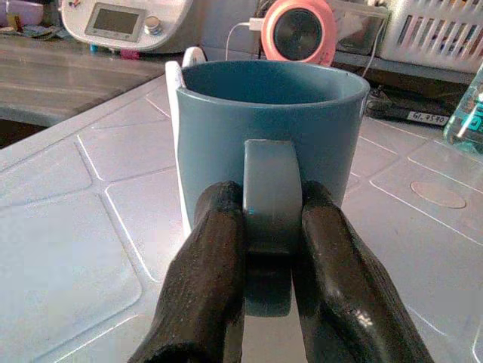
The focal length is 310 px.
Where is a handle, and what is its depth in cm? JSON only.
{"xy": [195, 299], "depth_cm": 5.6}
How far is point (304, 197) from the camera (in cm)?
8.3
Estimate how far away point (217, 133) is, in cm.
9.6
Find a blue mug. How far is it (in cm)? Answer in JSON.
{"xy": [267, 126], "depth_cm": 9.0}
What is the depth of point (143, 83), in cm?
46.5
